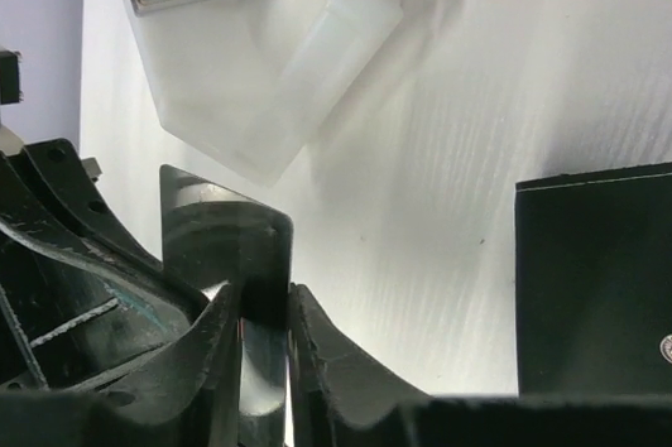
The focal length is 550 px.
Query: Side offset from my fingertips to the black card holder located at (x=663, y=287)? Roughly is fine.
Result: right 11 cm
